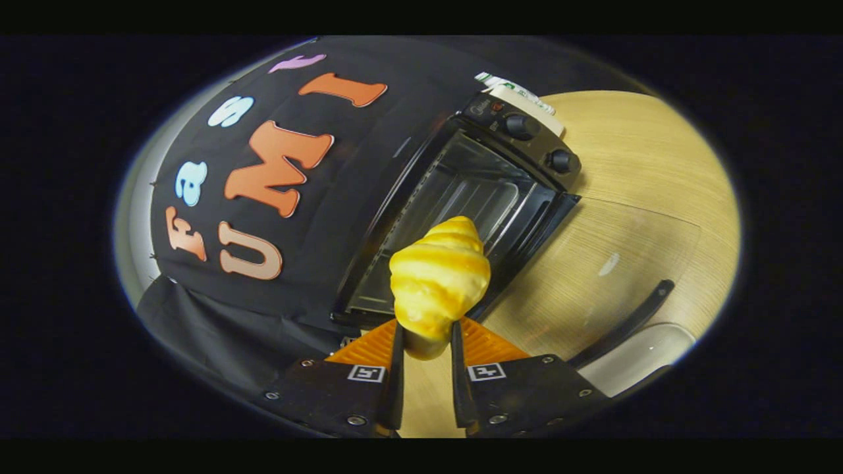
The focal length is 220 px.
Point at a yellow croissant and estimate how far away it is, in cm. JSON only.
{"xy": [440, 268], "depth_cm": 12.2}
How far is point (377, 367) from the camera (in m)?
0.073
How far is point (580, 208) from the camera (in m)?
0.214
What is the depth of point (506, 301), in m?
0.266
